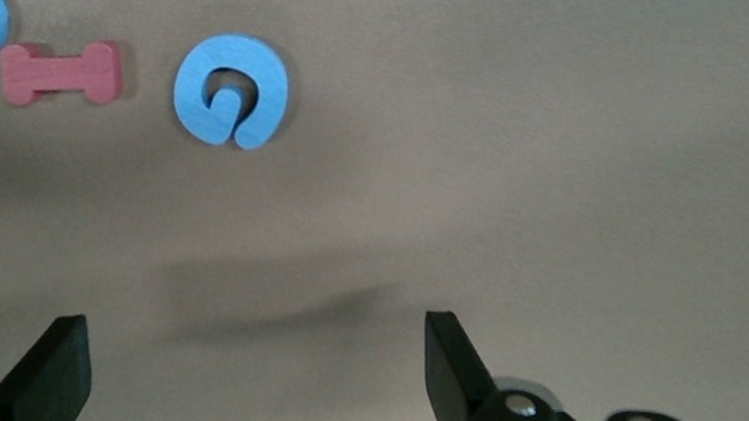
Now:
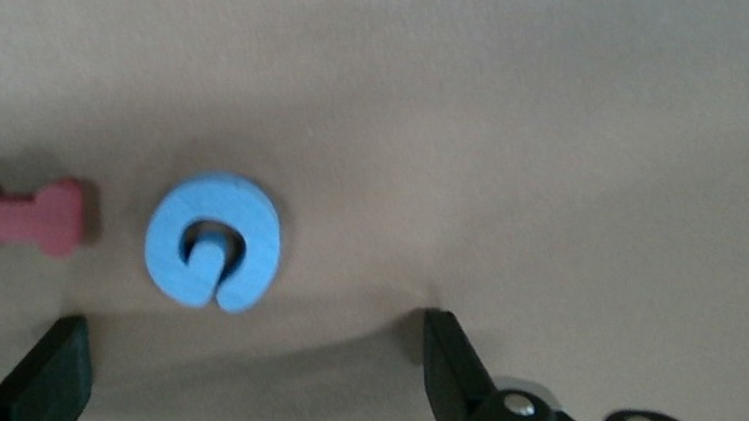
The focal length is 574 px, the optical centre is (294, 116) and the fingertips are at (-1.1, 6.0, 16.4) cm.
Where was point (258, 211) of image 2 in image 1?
[268, 60]
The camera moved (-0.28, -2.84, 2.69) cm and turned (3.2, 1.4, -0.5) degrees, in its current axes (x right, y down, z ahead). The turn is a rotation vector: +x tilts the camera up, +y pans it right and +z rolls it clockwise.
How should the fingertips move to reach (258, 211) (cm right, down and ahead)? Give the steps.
In image 1: (268, 60)
Lens distortion: small
Corrected for the turn = (268, 60) rotated by (-3.2, -1.4, 0.5) degrees = (254, 92)
Disparity in y = 92 - 211 = -119 px
Pixels from centre = 92 - 116 = -24 px
Depth = (focal length * move down - pixels from centre * move ahead) / disparity = (574 * (-2.84) - (-24) * 2.69) / (-119) = (-1630.16 - (-64.56)) / (-119) = -1565.6 / (-119) = 13.2 cm
Right of the camera = (x - centre x) * depth / focal length = (258 - 294) * 13.2 / 574 = -0.8 cm
Down from the camera = (y - centre y) * depth / focal length = (211 - 116) * 13.2 / 574 = 2.2 cm
From the fingertips = (right, down, depth) - fingertips = (-0.8, 2.2, 13.2) - (-1.1, 6.0, 16.4) = (0.3, -3.8, -3.2) cm
Would the fingertips close on that exact spot? no
